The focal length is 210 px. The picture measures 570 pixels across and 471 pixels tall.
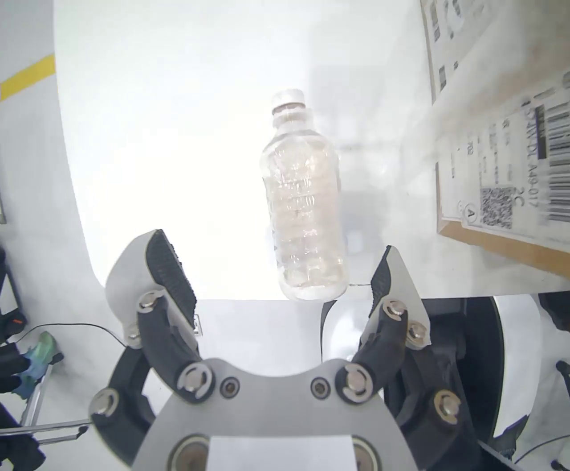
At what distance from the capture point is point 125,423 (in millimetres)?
60

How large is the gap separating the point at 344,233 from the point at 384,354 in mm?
169

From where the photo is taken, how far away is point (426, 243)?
217 millimetres

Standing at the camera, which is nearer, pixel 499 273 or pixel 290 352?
pixel 499 273

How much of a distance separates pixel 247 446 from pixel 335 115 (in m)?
0.24

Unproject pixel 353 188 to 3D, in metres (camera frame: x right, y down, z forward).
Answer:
(0.078, -0.050, 0.218)

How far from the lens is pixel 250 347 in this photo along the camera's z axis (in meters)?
1.02

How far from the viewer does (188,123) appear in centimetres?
23.0

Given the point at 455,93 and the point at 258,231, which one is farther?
the point at 258,231

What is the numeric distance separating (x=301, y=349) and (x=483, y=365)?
680mm

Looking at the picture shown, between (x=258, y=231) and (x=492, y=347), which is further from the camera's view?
(x=492, y=347)

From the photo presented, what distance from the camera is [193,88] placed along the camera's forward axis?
8.74 inches

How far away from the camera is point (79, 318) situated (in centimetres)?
114.5

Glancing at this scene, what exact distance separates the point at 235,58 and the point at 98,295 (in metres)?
1.36

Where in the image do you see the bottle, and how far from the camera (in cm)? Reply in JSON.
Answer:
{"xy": [303, 202], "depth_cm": 18.9}

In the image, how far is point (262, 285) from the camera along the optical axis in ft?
0.84

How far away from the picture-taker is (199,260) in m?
0.26

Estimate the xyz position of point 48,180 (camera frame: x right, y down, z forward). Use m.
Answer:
(-1.163, -0.289, 0.997)
